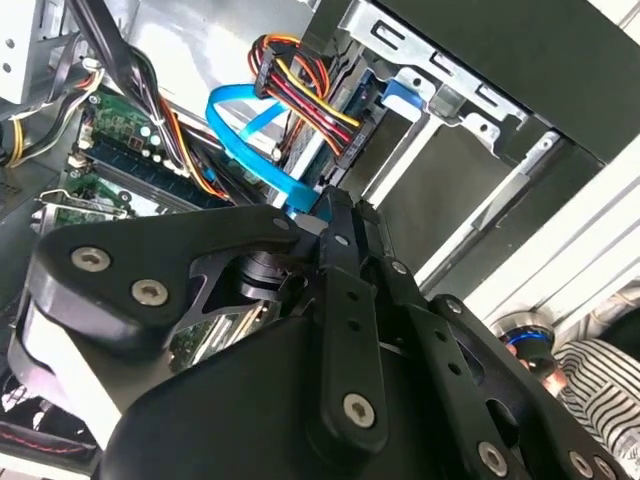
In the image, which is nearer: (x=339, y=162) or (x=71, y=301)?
(x=71, y=301)

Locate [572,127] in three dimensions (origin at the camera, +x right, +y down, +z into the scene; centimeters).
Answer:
(9.7, -4.2, 15.0)

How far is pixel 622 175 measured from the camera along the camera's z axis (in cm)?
35.1

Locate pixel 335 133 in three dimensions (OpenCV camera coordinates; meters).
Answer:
(0.008, -0.045, 0.172)

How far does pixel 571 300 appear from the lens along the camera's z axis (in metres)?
0.43

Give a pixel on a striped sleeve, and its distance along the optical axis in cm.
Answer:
(600, 380), 68.5 cm

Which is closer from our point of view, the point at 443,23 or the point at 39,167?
the point at 443,23

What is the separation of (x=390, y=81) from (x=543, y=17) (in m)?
0.06

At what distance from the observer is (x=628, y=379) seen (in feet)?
2.13

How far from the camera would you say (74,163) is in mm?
311

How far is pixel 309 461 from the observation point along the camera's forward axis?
0.196 feet

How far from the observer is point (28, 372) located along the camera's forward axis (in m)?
0.07

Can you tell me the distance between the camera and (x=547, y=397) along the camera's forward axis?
93 millimetres

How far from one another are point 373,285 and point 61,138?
32.2 cm

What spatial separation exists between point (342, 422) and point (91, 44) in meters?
0.22

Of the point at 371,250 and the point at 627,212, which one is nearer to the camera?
the point at 371,250

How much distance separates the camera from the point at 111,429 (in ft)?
0.20

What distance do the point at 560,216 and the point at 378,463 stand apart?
38.7cm
